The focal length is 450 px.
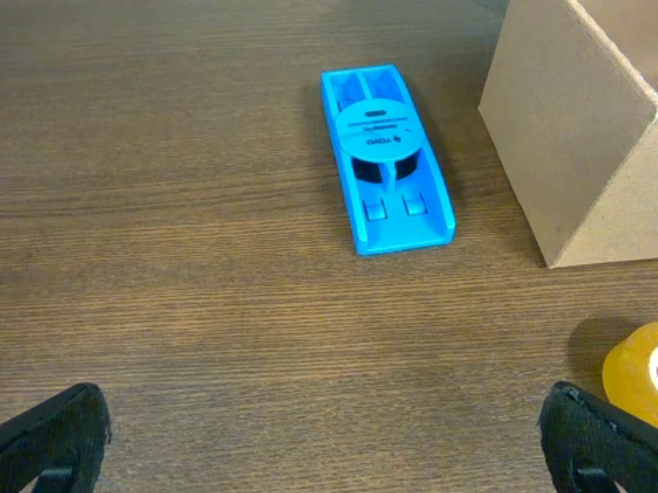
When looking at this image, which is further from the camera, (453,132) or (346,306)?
(453,132)

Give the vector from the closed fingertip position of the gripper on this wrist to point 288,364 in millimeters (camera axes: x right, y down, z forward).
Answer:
(-18, 22, 116)

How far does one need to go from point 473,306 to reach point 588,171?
81 millimetres

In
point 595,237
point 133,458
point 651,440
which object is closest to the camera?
point 651,440

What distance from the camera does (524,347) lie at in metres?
0.21

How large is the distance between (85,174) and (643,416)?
327 mm

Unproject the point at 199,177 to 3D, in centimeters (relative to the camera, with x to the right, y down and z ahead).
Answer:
(-8.2, -4.4, 28.2)

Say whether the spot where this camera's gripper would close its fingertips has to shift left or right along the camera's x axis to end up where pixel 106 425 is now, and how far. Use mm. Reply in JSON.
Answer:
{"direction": "left", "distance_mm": 48}

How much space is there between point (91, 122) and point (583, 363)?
340 mm

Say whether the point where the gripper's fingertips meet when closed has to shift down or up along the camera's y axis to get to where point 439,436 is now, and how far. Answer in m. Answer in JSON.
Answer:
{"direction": "down", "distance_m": 0.048}

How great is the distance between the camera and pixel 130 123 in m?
0.31

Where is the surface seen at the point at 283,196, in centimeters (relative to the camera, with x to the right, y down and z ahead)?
(-2.8, -3.0, 27.1)

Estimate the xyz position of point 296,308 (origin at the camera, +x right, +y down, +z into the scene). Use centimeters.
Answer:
(-1.6, 3.2, 22.7)

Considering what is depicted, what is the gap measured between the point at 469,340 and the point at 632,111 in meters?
0.12

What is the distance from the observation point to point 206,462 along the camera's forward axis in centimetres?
18.8

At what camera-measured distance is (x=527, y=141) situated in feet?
0.80

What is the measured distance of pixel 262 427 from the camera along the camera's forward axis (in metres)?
0.20

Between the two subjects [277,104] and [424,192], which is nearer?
[424,192]

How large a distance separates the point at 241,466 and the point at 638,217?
8.11 inches

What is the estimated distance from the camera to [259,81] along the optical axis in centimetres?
33.5

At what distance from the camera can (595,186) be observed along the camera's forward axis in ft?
0.62

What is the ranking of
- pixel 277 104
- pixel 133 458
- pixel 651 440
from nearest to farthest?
pixel 651 440, pixel 133 458, pixel 277 104

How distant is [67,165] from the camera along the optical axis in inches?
11.50

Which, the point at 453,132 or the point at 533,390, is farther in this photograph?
the point at 453,132

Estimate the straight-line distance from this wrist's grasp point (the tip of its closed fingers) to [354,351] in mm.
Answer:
120

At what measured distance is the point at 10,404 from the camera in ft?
0.67

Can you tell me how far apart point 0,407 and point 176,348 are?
0.269 ft
